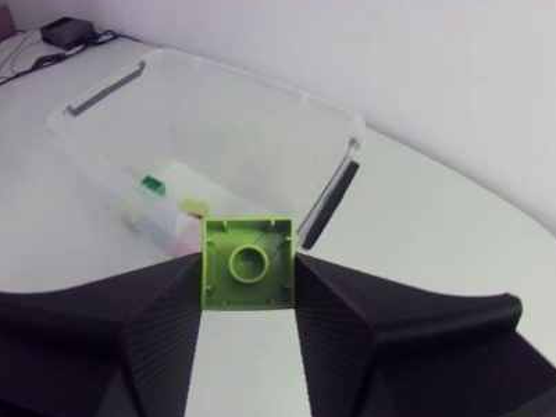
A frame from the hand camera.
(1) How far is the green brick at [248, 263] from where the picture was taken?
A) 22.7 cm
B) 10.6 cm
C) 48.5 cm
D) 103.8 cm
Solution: B
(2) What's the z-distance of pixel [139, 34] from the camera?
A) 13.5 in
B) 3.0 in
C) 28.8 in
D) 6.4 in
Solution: C
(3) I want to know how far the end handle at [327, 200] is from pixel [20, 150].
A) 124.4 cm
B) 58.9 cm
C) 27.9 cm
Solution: B
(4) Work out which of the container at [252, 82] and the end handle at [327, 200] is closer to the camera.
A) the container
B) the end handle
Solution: B
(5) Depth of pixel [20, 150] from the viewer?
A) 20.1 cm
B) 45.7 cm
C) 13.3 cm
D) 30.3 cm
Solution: B
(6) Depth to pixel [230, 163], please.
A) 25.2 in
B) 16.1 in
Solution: B
